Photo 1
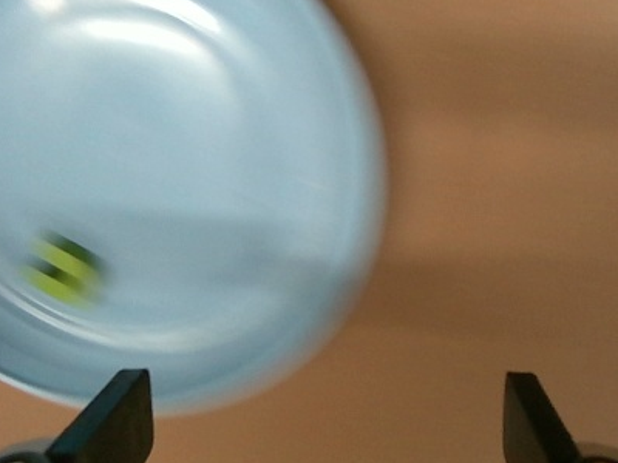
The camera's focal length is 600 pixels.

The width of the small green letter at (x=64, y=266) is 27 millimeters.
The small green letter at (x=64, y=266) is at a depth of 241 millimeters.
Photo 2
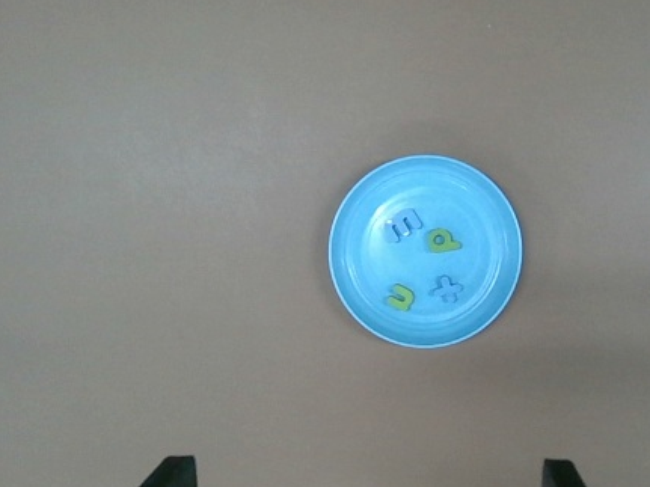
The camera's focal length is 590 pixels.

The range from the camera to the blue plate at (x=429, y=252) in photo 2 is 625 millimeters.
